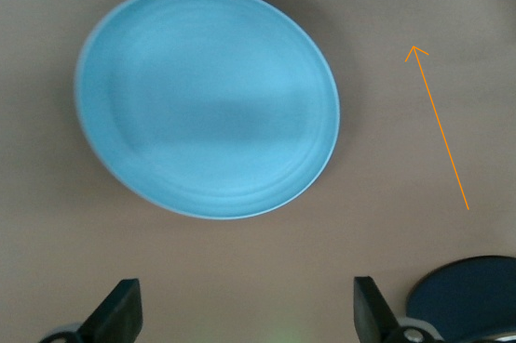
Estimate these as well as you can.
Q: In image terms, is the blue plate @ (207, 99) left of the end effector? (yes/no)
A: yes
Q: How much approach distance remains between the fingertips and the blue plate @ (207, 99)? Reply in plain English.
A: About 14.1 cm along the axis.
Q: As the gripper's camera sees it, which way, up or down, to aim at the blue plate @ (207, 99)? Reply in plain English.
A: Up, in the image.
